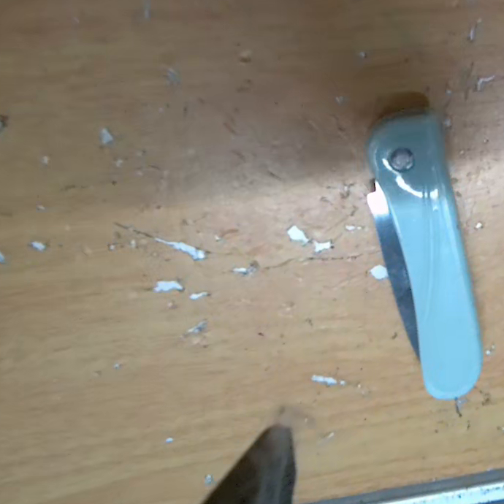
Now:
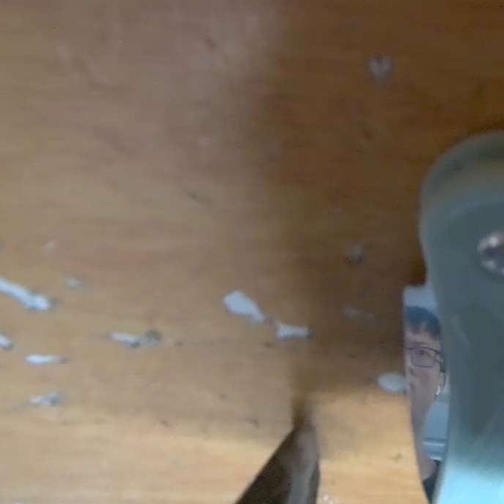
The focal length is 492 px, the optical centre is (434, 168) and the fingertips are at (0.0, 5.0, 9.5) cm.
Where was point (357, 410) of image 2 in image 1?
[364, 299]
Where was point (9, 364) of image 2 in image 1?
[180, 303]
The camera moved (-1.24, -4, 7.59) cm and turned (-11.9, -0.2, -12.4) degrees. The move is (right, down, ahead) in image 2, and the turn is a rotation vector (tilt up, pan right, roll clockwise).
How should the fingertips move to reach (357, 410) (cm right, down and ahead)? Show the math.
In image 1: (364, 299)
Lens distortion: small
Without the rotation = (364, 299) rotated by (11.9, 0.2, 12.4) degrees = (353, 177)
Disparity in y = 177 - 410 = -233 px
Pixels from centre = 177 - 168 = 9 px
Depth = (focal length * move down - pixels from centre * move ahead) / disparity = (492 * (-4) - 9 * 7.59) / (-233) = (-1968 - 68.31) / (-233) = -2036.31 / (-233) = 8.7 cm
Right of the camera ~ -1.4 cm
Down from the camera ~ 4.0 cm
From the fingertips = (right, down, depth) - fingertips = (-1.4, 4.0, 8.7) - (0.0, 5.0, 9.5) = (-1.4, -1.0, -0.8) cm
Would the fingertips close on that exact spot? maybe
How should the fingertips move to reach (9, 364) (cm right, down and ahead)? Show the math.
In image 1: (180, 303)
Lens distortion: small
Without the rotation = (180, 303) rotated by (11.9, 0.2, 12.4) degrees = (176, 143)
Disparity in y = 143 - 364 = -221 px
Pixels from centre = 143 - 168 = -25 px
Depth = (focal length * move down - pixels from centre * move ahead) / disparity = (492 * (-4) - (-25) * 7.59) / (-221) = (-1968 - (-189.75)) / (-221) = -1778.25 / (-221) = 8.0 cm
Right of the camera ~ -7.0 cm
Down from the camera ~ 3.0 cm
From the fingertips = (right, down, depth) - fingertips = (-7.0, 3.0, 8.0) - (0.0, 5.0, 9.5) = (-7.0, -2.0, -1.5) cm
Would the fingertips close on that exact spot? no
